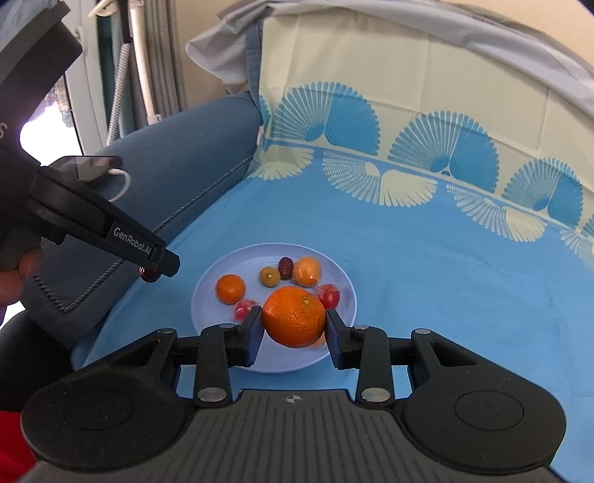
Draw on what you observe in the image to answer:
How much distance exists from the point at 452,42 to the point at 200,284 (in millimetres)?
684

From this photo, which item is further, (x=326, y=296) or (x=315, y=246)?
(x=315, y=246)

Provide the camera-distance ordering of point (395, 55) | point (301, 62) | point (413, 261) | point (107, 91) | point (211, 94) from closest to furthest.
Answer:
1. point (413, 261)
2. point (395, 55)
3. point (301, 62)
4. point (107, 91)
5. point (211, 94)

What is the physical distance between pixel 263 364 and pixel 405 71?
2.056ft

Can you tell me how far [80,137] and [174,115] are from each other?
0.686 m

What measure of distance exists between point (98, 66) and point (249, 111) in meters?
0.677

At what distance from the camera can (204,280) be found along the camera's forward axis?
0.350m

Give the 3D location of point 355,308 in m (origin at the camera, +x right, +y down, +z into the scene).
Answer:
(0.071, 0.070, 0.320)

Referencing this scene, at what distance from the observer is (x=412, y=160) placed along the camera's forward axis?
587mm

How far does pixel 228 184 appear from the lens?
57.7 centimetres

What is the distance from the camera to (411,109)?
531mm

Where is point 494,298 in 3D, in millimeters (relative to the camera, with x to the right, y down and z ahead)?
(304, 76, 343)

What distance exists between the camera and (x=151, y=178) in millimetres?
381

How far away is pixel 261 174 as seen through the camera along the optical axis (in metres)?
0.630

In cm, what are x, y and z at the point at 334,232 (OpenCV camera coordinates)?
(6.6, -2.9, 47.2)

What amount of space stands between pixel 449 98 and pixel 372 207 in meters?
0.320

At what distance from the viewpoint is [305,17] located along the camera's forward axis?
50.2 cm

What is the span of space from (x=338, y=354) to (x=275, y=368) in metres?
0.204

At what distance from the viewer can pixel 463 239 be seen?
447mm

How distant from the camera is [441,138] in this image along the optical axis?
535 mm

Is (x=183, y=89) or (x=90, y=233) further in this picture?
(x=183, y=89)

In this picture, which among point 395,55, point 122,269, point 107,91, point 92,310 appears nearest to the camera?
point 92,310
